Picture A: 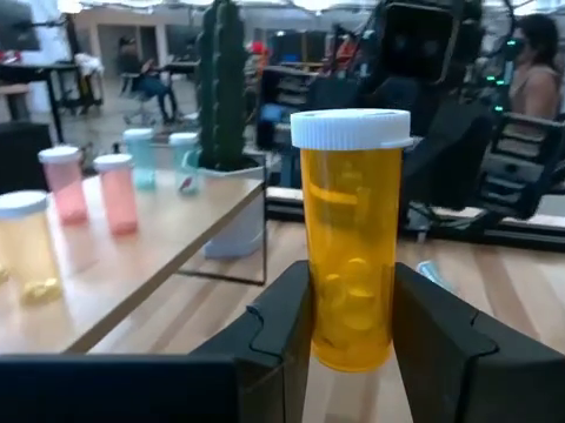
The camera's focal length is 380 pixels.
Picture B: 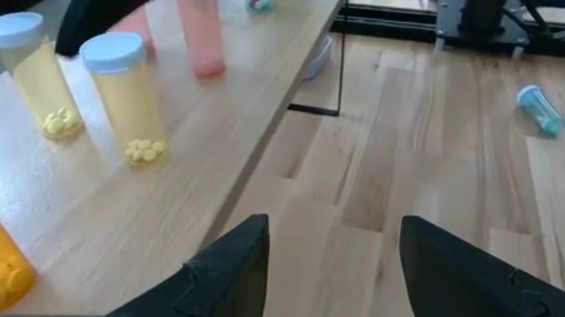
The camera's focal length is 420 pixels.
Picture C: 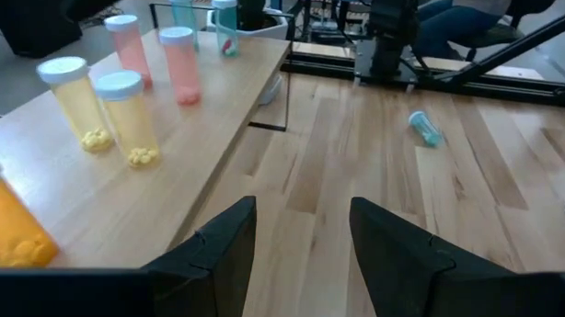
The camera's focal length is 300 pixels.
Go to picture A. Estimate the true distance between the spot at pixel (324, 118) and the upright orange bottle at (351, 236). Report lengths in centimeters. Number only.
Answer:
2.6
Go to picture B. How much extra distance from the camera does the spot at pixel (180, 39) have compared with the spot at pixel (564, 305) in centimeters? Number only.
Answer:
25.9
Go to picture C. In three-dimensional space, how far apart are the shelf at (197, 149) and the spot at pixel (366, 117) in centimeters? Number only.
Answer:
37.7
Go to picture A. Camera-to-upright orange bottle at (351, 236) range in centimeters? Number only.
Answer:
8.4
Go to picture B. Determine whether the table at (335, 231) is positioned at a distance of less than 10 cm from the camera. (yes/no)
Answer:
No
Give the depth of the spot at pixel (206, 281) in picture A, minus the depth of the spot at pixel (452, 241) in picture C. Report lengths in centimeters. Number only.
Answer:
19.1
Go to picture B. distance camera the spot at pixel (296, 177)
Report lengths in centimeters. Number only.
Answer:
40.9
